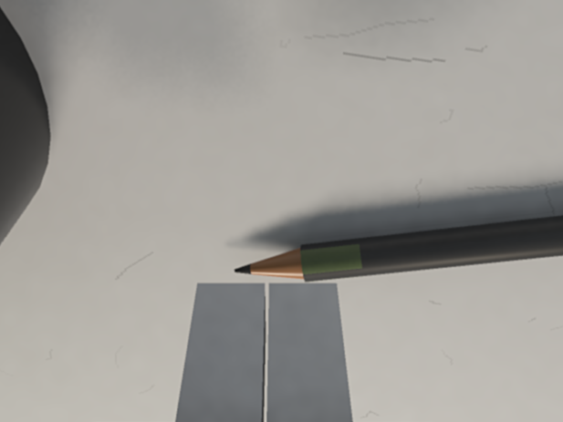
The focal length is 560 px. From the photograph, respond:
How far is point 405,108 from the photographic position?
0.391 ft

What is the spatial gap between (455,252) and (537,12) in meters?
0.054

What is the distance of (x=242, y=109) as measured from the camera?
0.396 ft

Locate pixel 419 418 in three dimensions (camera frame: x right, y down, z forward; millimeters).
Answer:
(45, 68, 184)

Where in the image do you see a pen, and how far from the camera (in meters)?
(438,248), 0.131 meters

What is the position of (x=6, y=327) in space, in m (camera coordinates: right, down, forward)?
(-0.082, 0.035, 0.166)

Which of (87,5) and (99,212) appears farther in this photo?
(99,212)

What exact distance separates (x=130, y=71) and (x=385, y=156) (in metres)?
0.059

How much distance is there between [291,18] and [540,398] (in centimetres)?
14.1

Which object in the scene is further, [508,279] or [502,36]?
[508,279]

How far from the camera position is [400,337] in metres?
0.162

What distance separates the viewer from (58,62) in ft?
0.380

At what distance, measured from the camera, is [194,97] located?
4.70 inches

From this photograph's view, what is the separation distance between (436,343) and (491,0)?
97 mm

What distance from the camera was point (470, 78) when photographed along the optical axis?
0.376ft

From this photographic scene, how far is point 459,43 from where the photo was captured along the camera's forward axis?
0.362 feet

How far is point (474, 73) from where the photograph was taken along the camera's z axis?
114 mm
